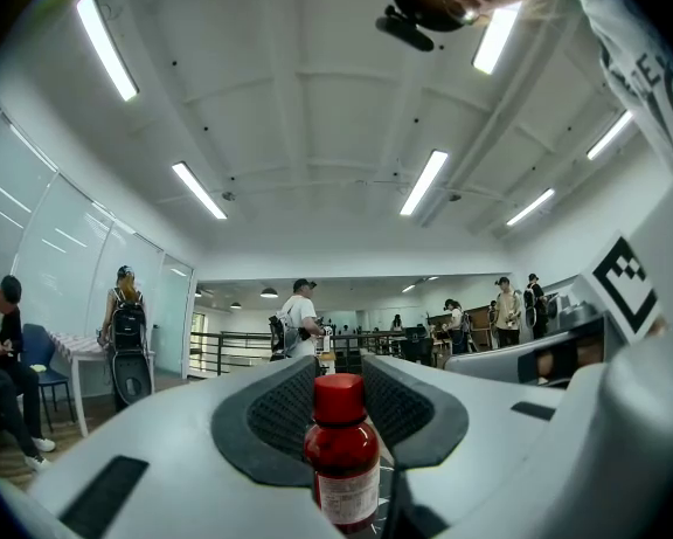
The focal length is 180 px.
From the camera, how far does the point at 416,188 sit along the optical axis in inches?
85.18

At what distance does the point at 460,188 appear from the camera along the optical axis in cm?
295.0

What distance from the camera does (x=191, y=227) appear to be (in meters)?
3.065

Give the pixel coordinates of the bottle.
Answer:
(342, 457)

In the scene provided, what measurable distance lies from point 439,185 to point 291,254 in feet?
11.113

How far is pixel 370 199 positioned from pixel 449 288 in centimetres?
436.7

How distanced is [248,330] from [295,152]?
4861 mm

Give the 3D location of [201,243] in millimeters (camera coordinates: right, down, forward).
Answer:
(-3086, -600, 3441)

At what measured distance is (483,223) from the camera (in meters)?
3.779

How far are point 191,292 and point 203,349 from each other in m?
2.354

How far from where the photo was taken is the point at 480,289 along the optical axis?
16.284ft

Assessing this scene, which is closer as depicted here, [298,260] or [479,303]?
[298,260]

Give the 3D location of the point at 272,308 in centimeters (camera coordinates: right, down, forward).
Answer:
(-191.1, 115.9, 505.0)

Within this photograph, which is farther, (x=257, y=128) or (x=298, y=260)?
(x=298, y=260)

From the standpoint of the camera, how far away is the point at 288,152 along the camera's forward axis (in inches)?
98.42

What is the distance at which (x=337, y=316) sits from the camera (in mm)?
5431

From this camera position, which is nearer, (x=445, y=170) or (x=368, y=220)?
(x=445, y=170)

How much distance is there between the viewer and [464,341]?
9.727 ft
